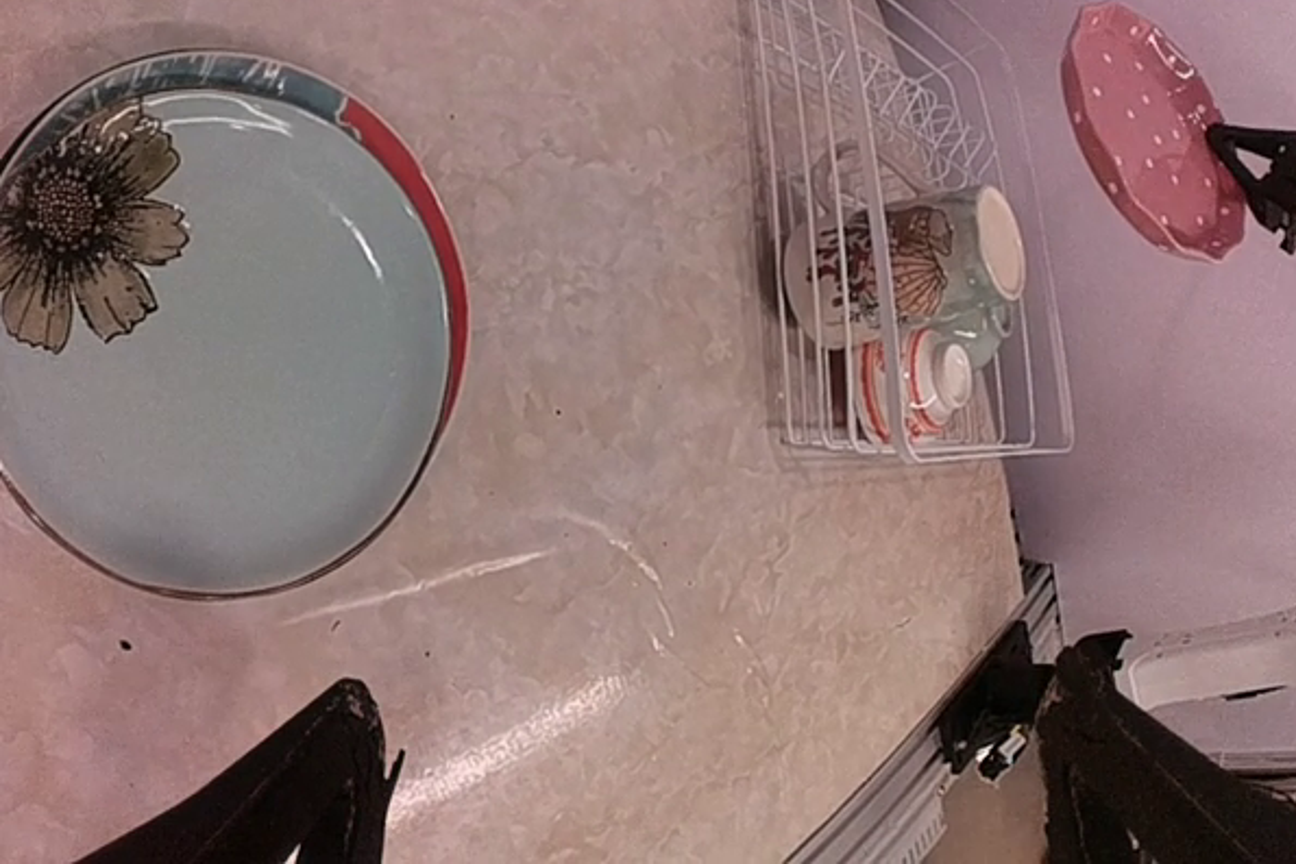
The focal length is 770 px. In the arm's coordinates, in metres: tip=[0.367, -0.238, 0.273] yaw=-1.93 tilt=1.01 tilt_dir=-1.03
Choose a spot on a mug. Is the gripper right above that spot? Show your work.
Mug: pixel (955, 244)
Where the gripper would land: (266, 595)
Offset right in the image: about 0.315 m
Offset up in the image: about 0.191 m
Image right, in the arm's axes = (cos(yaw), sin(yaw)) = (cos(-1.93), sin(-1.93)) = (-0.352, -0.936)
Image up, in the arm's axes = (-sin(yaw), cos(yaw)) = (0.936, -0.352)
Move = offset right * image right + offset up * image up = 0.315 * (-0.352, -0.936) + 0.191 * (0.936, -0.352) = (0.068, -0.362) m
New position = tip + move = (0.367, -0.238) + (0.068, -0.362) = (0.435, -0.600) m
Distance to move = sqrt(0.068^2 + (-0.362)^2) = 0.368 m
Lined up (within 0.02 m)? 0.368 >= 0.02, so no
